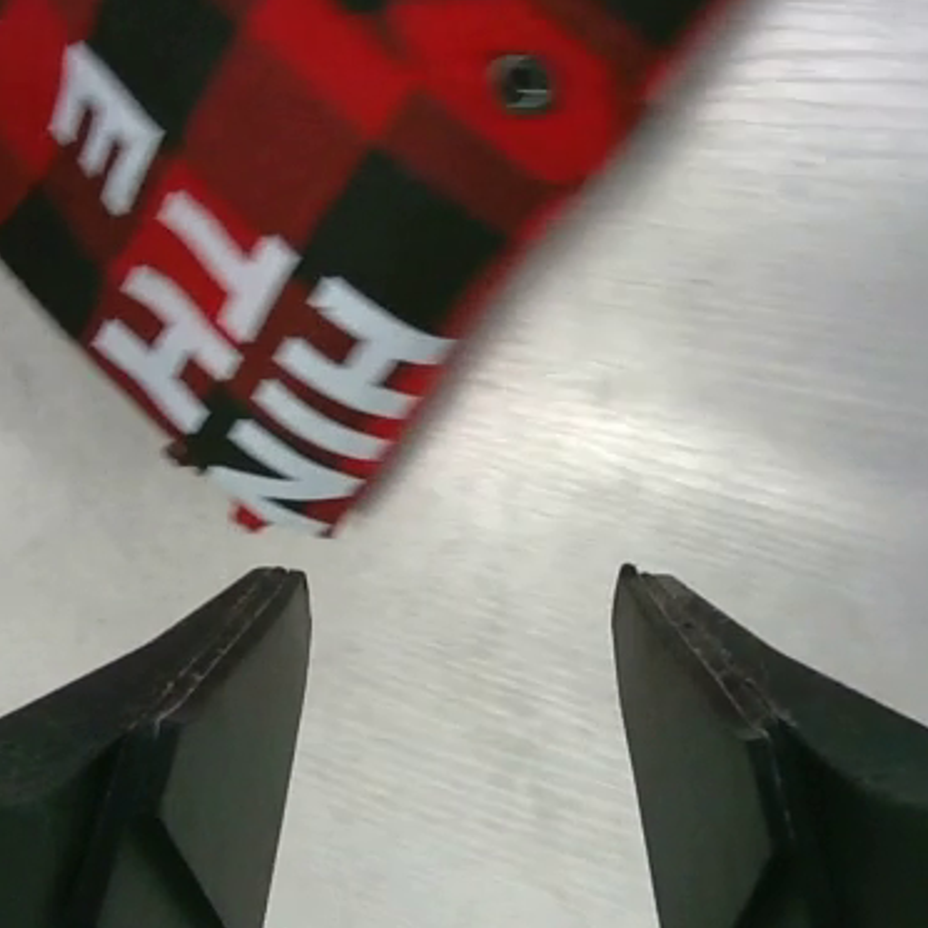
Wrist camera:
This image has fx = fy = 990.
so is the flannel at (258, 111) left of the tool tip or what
Yep
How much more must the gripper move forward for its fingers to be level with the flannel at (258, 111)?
Roughly 115 millimetres
